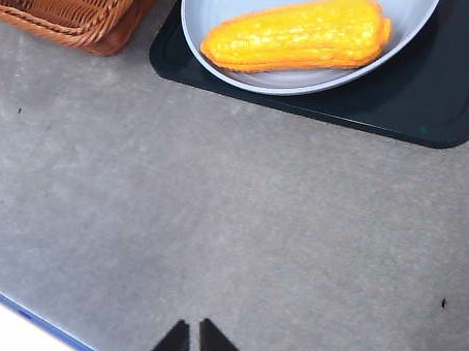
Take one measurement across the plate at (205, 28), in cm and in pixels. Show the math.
Real span ≈ 16.8 cm
Edges: (184, 35), (415, 35)
Span in pixels = 415 - 184 = 231 px
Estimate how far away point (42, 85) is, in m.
0.448
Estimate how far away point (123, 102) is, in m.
0.409
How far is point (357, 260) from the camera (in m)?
0.302
